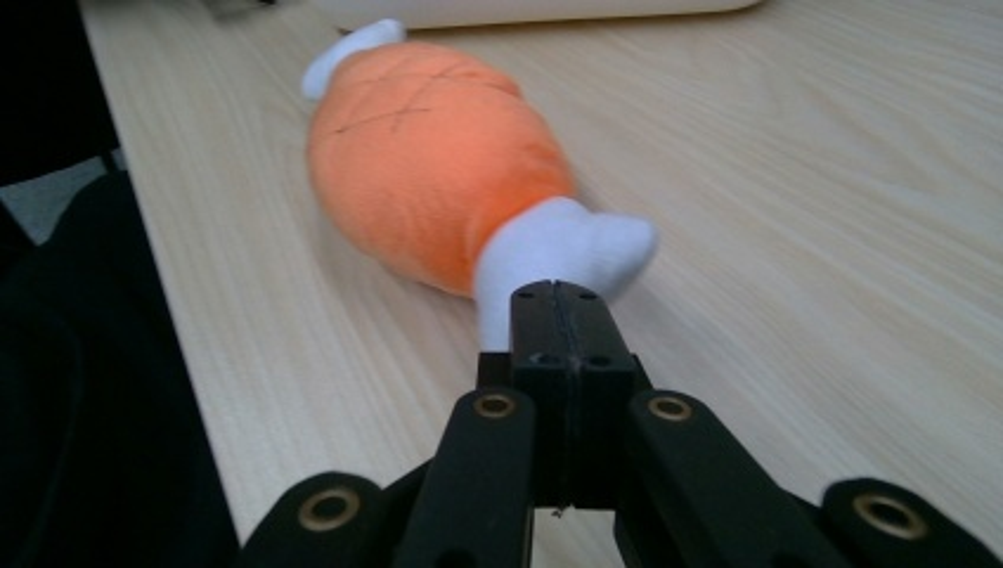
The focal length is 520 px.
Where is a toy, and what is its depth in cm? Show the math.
Location: (441, 176)
Edges: (381, 258), (533, 112)
Apparent size = sqrt((533 - 381)**2 + (258 - 112)**2) = 211 px
Real size ~ 6.1 cm
Depth = focal length * real size / apparent size = 520 * 6.1 / 211 = 15.0 cm
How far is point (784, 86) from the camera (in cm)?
21.3
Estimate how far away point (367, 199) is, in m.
0.15
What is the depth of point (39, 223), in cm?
126.4
